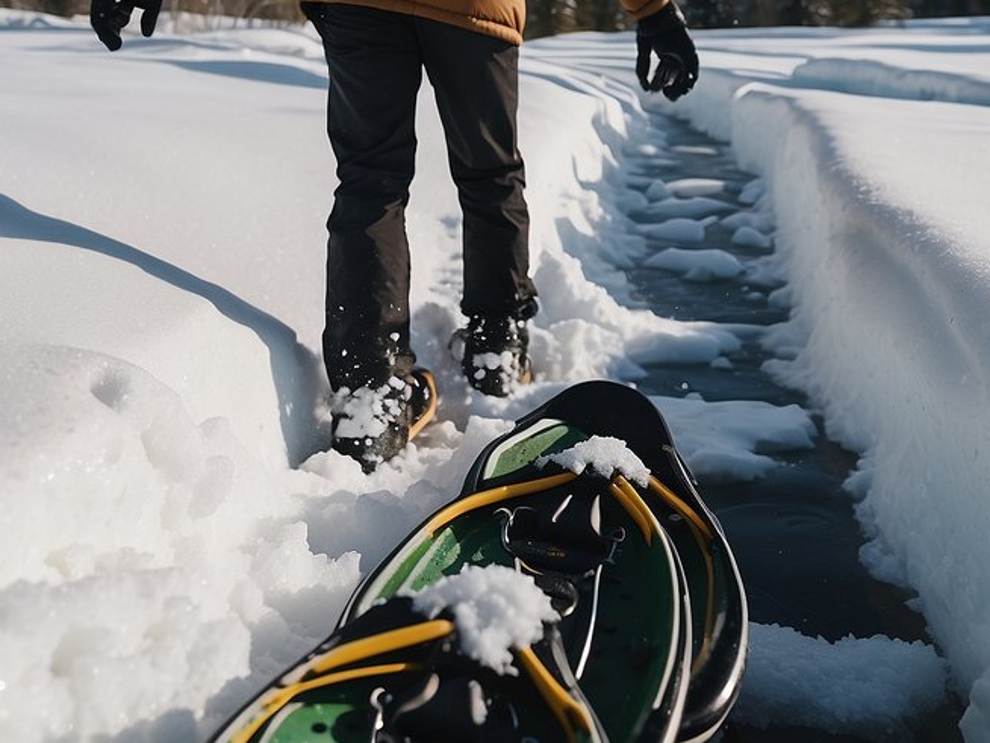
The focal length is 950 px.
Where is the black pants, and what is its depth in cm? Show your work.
Location: (391, 165)
Edge pixels: (401, 371), (423, 18)
Size in pixels = √((423 − 401)² + (371 − 18)²) = 354 px
True size ≈ 72.2 cm
Depth = focal length × true size ÷ size in pixels = 950 × 72.2 ÷ 354 = 193.8 cm
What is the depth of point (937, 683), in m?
1.39
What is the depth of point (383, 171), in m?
1.94
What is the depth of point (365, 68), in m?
1.93
